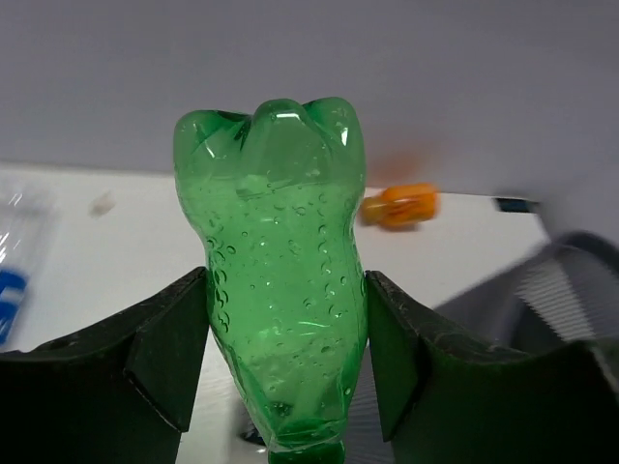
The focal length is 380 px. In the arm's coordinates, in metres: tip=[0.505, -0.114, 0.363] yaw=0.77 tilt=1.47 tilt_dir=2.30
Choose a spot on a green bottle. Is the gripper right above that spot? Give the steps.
Green bottle: pixel (276, 262)
Going straight down, the gripper lands at: (288, 278)
Offset right in the image ≈ -0.013 m
Offset up in the image ≈ -0.007 m (measured parallel to the ground, though from here the point appears above the landing spot)
Image right, in the arm's axes = (cos(yaw), sin(yaw)) = (cos(0.77), sin(0.77)) = (0.718, 0.696)
Image up, in the arm's axes = (-sin(yaw), cos(yaw)) = (-0.696, 0.718)
Move = offset right · image right + offset up · image up = -0.013 · (0.718, 0.696) + (-0.007) · (-0.696, 0.718) = (-0.004, -0.014) m
Goal = tip + move = (0.505, -0.114) + (-0.004, -0.014) = (0.501, -0.128) m
Length of the move = √((-0.004)² + (-0.014)²) = 0.015 m
Lined up (within 0.02 m)? 0.015 < 0.02, so yes
